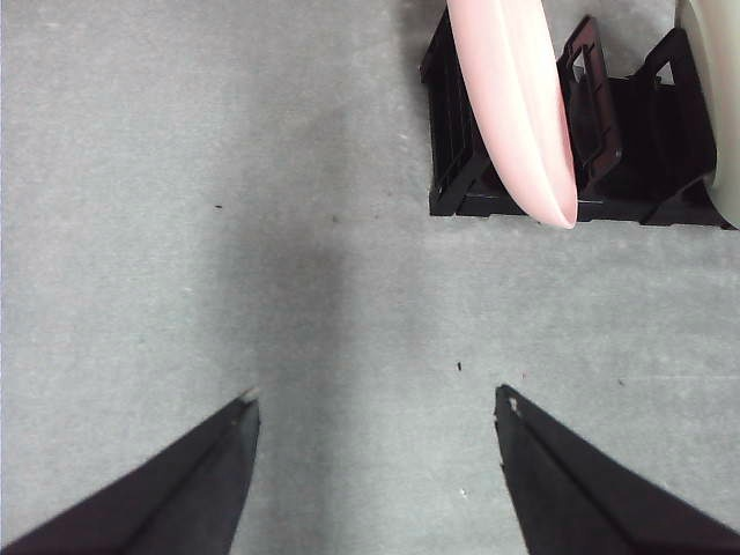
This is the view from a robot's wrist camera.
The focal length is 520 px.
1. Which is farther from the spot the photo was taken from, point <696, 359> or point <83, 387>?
Point <696, 359>
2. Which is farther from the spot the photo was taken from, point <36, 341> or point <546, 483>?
Point <36, 341>
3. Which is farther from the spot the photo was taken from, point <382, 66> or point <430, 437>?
Point <382, 66>
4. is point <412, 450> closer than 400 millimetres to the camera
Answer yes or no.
Yes
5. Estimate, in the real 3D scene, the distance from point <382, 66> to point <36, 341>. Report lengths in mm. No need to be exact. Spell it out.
Two hundred eighty-six millimetres
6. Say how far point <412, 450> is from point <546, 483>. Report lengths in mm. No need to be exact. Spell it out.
Two hundred twenty-six millimetres
